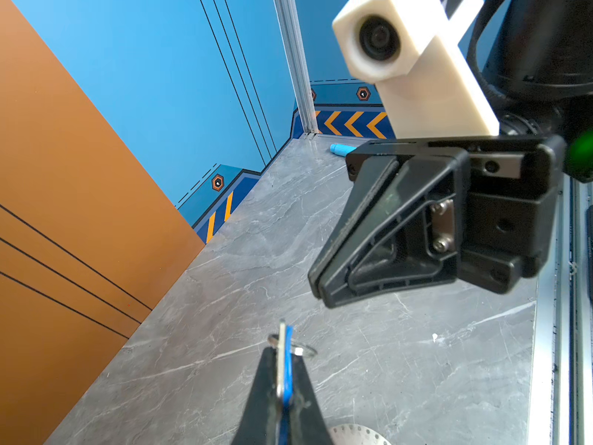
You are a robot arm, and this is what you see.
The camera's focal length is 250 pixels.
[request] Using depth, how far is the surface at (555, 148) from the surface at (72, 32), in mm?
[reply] ~603mm
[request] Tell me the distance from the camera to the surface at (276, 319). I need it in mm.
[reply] ~526mm
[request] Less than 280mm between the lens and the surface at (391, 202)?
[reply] yep
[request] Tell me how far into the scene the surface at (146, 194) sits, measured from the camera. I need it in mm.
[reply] ~536mm
